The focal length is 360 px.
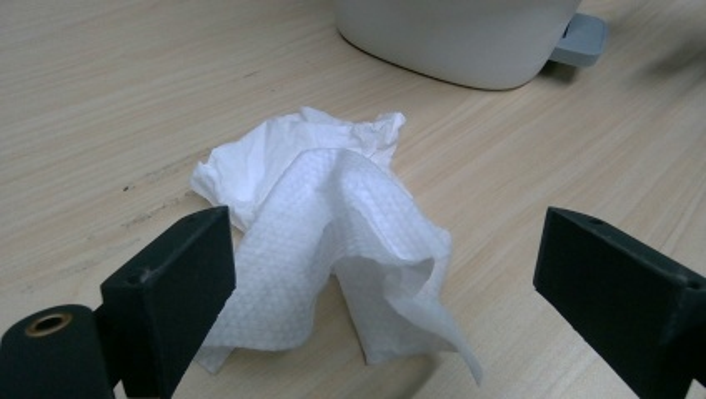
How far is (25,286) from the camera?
0.518 feet

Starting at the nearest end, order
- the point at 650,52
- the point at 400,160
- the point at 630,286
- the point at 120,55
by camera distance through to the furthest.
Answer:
the point at 630,286 < the point at 400,160 < the point at 120,55 < the point at 650,52

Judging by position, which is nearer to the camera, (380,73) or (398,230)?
(398,230)

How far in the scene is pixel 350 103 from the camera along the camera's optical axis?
9.86 inches

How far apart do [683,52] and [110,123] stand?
0.471 m

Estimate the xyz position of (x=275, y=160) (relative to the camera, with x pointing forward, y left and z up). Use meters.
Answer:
(0.187, 0.040, 0.020)

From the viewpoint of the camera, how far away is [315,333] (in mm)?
153

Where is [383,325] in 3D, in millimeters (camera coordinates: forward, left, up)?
(146, -12, -51)

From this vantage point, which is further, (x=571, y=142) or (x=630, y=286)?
(x=571, y=142)

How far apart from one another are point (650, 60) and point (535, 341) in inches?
11.88

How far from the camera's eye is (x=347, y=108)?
0.247 metres

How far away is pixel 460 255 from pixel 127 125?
21.4 cm

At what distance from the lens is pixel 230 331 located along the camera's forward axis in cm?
13.7

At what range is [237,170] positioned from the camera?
0.576 ft

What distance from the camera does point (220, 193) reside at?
167 mm

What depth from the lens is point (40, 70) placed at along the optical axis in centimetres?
25.5

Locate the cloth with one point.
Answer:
(328,250)

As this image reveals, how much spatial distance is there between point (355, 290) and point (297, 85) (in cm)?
16.7
